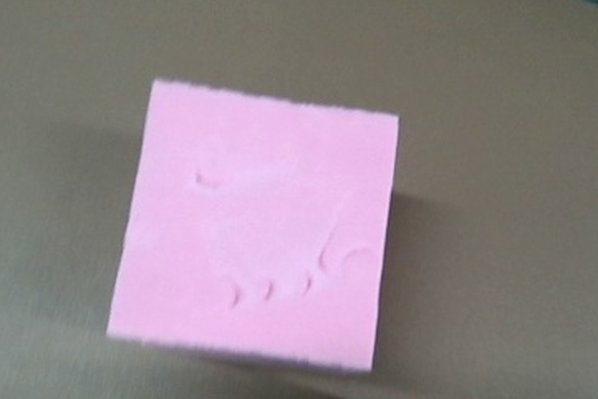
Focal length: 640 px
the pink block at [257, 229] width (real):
0.061 meters
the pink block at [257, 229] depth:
0.153 meters
